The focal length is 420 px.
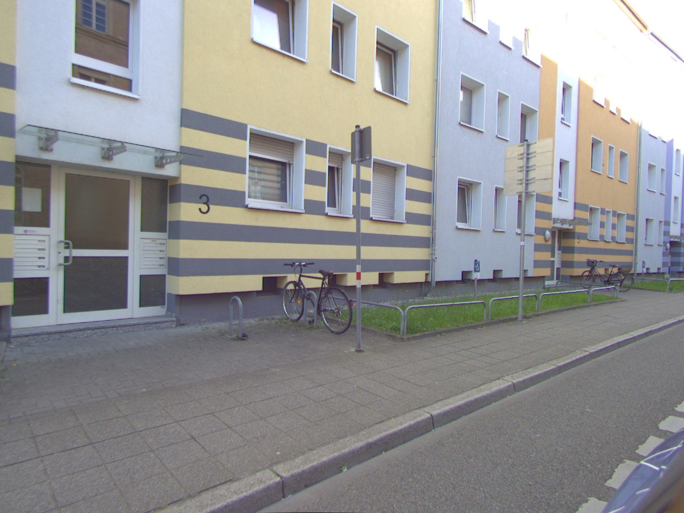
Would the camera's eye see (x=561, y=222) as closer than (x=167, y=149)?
No

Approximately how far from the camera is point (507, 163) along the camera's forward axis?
917cm

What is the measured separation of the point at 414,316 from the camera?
7760 millimetres

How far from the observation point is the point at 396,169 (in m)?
10.5

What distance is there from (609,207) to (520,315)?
13597 mm

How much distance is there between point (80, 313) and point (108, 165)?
2.05 m

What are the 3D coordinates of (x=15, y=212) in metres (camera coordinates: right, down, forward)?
(-3.91, -0.51, 4.82)

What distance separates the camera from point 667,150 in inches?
954

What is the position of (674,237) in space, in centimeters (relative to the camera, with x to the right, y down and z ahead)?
(1873, -104, 2533)

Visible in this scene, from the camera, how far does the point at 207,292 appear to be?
22.5 ft

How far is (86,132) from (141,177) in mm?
1012

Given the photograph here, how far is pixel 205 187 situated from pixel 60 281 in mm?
2427

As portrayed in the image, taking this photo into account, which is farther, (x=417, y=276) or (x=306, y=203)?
(x=417, y=276)

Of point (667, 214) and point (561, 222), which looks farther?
point (667, 214)

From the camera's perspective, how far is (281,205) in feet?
26.6

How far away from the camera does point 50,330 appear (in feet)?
17.2

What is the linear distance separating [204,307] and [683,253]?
30029mm

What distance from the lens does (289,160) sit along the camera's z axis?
8130 mm

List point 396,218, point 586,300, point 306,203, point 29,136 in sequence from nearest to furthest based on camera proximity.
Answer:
point 29,136
point 306,203
point 396,218
point 586,300

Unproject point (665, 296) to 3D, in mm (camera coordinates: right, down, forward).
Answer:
(10510, 1240, 14632)

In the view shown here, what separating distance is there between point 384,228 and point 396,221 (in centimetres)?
46

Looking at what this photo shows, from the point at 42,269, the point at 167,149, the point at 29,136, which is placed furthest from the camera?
the point at 167,149

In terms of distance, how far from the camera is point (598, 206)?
1901 cm
